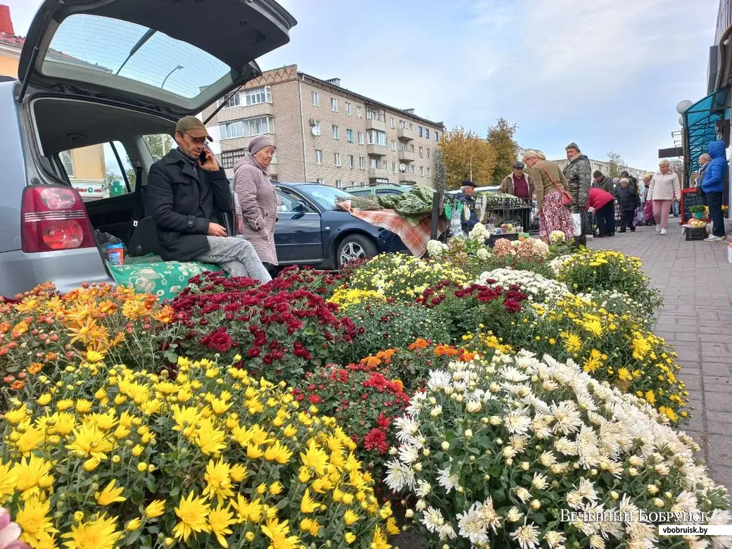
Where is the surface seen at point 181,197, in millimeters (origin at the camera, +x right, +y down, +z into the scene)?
(-1428, -596, 3754)

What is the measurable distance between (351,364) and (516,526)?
1.20 metres

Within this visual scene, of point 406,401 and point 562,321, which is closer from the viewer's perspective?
point 406,401

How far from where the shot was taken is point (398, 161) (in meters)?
68.4

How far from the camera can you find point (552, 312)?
117 inches

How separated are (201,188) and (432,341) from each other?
2.33 metres

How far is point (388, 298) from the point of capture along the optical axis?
3.76m

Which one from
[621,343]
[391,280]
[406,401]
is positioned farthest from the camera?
[391,280]

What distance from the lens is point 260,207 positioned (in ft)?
16.7

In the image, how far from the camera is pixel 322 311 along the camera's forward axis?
8.03ft

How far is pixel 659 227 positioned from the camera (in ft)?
52.3

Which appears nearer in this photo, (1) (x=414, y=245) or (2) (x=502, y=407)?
(2) (x=502, y=407)

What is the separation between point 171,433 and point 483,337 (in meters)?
2.06

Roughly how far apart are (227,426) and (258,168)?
4.09 metres

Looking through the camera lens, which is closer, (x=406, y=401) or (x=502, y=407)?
(x=502, y=407)

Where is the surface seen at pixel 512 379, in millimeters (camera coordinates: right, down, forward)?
(548, 394, 1821)

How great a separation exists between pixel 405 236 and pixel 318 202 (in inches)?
75.9

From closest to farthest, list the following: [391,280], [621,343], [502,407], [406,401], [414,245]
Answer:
[502,407], [406,401], [621,343], [391,280], [414,245]

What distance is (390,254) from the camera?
18.3ft

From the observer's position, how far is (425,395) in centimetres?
187

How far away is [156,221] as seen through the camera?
140 inches

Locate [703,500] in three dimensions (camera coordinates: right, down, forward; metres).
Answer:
(1.05, 0.71, 1.51)

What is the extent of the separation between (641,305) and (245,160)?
12.9ft
